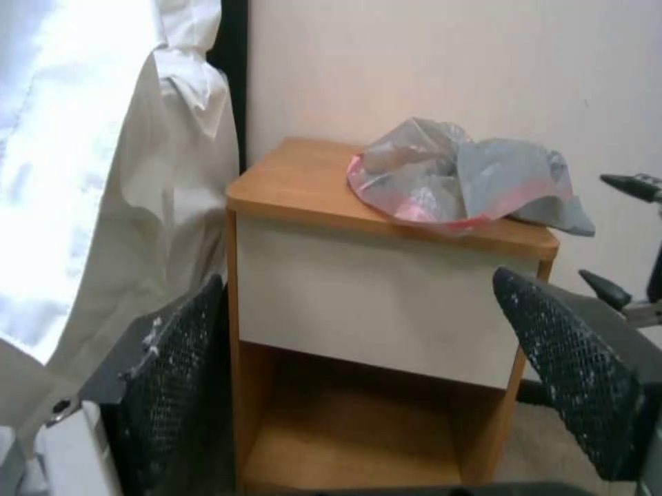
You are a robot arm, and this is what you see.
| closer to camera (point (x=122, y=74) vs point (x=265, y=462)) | Point (x=122, y=74). |
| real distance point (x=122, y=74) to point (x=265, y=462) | 22 inches. |
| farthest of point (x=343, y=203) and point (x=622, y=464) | Point (x=343, y=203). |
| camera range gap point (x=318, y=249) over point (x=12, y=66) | 12 inches. |
